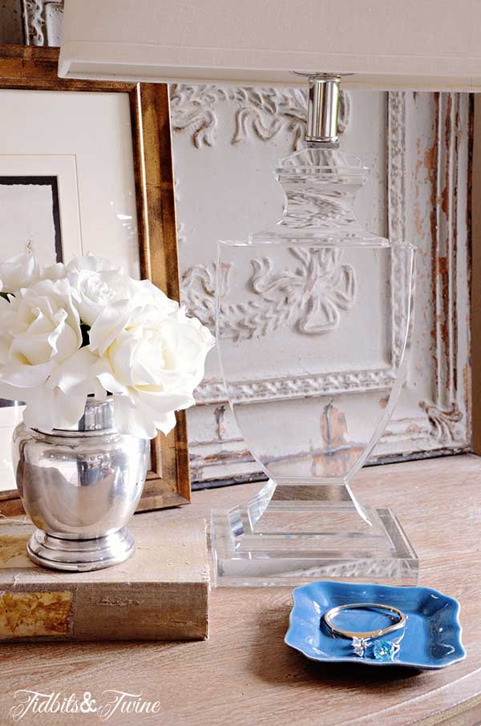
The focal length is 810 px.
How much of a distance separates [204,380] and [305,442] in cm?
26

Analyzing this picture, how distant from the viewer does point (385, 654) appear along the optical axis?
0.61 m

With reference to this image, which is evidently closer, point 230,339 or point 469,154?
point 230,339

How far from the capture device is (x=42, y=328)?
64cm

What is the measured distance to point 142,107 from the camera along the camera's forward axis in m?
0.91

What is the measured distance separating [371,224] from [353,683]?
0.69 meters

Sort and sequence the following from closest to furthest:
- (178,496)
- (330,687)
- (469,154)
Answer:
1. (330,687)
2. (178,496)
3. (469,154)

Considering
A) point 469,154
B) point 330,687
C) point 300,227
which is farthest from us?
point 469,154

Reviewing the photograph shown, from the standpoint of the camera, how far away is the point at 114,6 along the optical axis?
0.63m

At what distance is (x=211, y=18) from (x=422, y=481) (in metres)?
0.67

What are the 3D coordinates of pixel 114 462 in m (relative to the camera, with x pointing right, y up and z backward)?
(-0.11, -0.09, -0.70)

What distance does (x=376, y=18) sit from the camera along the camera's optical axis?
0.65 meters

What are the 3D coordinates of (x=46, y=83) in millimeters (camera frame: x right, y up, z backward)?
(-209, 300, -865)

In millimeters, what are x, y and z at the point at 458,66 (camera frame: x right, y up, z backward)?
(182, 247, -671)

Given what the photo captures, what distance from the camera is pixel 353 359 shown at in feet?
2.86

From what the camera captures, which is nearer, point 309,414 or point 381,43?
point 381,43

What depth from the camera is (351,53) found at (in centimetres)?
65

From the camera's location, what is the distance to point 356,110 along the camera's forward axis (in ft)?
3.60

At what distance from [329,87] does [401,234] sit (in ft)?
1.25

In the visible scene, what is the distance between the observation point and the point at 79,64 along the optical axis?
782mm

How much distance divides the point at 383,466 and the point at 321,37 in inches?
26.1

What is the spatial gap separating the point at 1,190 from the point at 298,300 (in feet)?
1.12

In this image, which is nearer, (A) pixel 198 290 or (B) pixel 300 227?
(B) pixel 300 227
